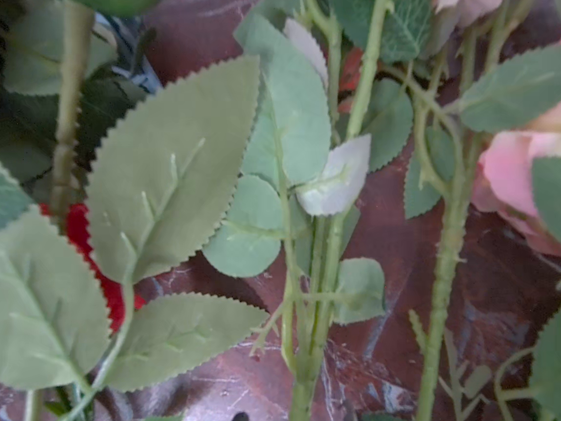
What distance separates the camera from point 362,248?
0.128 m

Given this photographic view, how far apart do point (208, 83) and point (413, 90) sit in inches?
2.73

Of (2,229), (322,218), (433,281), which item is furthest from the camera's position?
(433,281)

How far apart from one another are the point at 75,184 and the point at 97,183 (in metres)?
0.018

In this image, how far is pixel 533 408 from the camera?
10.0cm

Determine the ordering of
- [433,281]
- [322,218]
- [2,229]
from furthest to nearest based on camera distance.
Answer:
[433,281]
[322,218]
[2,229]

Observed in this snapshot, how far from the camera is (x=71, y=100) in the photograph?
0.315 ft

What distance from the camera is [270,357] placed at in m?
0.126

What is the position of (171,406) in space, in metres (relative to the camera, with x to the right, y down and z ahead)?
(-0.043, 0.073, 0.128)

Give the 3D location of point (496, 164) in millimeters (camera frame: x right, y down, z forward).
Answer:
(67, -13, 100)

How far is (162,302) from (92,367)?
2.6 cm

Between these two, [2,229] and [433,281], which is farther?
[433,281]

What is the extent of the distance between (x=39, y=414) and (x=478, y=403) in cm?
14.1

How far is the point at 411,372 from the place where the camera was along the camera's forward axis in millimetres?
118

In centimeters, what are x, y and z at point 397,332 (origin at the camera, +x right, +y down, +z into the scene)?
(4.5, 4.4, 12.1)

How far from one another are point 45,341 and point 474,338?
137 mm

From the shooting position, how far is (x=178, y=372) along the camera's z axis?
0.388 ft

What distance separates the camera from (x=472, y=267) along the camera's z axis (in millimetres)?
121

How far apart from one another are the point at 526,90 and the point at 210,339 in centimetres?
12.6

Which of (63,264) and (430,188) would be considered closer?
(63,264)

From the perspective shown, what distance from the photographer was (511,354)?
0.114 m

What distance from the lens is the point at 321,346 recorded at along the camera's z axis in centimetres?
10.1

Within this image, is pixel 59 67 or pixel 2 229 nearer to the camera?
pixel 2 229
